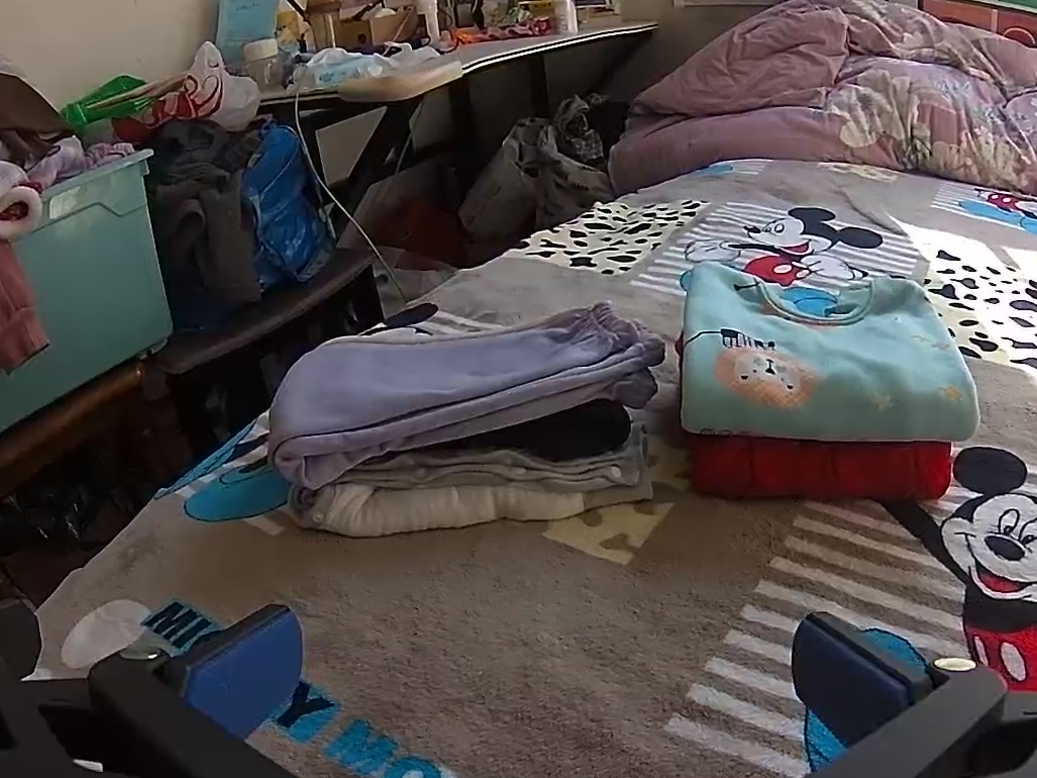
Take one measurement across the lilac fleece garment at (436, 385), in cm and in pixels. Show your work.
True size ≈ 27.7 cm
Edges: (270, 428), (648, 332)
Size in pixels = √((648 - 270)² + (428 - 332)²) = 390 px
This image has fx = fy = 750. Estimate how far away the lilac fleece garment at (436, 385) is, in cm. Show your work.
Depth = focal length × true size / size in pixels = 750 × 27.7 / 390 = 53.3 cm
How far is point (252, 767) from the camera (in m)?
0.066
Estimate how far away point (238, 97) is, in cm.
112.3
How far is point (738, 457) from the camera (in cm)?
50.3
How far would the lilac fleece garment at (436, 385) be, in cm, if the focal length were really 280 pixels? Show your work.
Depth = focal length × true size / size in pixels = 280 × 27.7 / 390 = 19.9 cm
